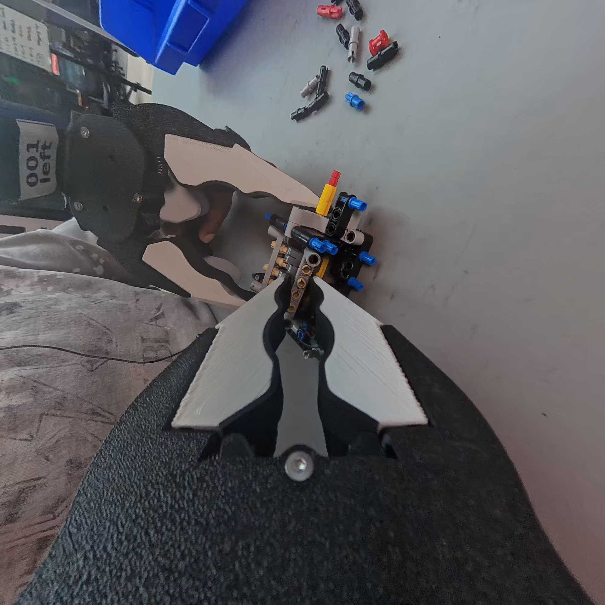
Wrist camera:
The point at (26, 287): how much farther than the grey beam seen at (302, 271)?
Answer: 12.1 centimeters
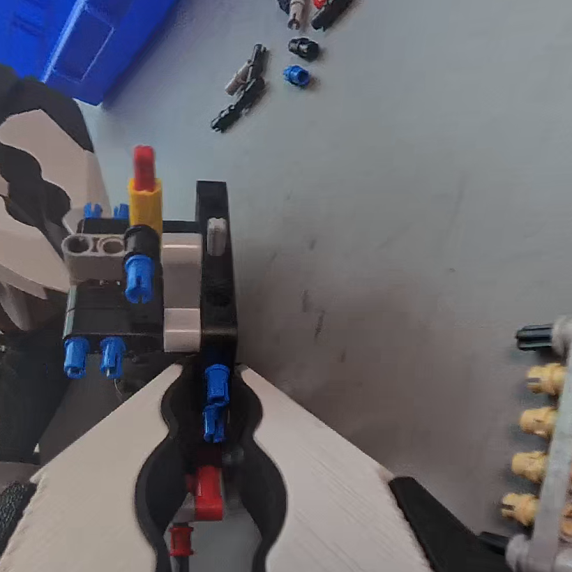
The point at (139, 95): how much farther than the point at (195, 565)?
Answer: 22.9 centimeters
